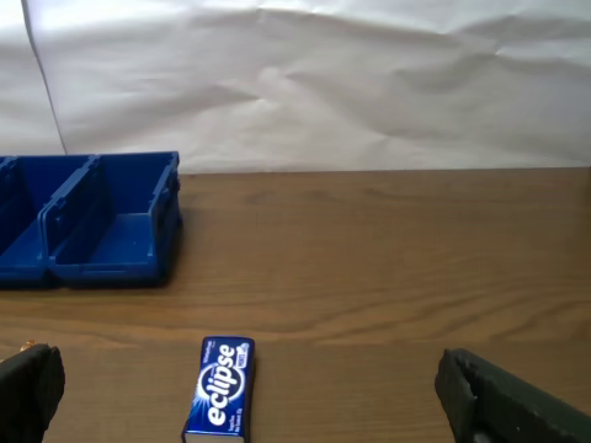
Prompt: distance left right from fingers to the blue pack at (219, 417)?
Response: left by 23 millimeters

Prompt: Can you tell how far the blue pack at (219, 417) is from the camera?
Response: about 247 millimeters

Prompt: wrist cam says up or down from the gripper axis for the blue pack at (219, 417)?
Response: down

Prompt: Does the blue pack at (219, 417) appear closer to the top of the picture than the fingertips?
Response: no

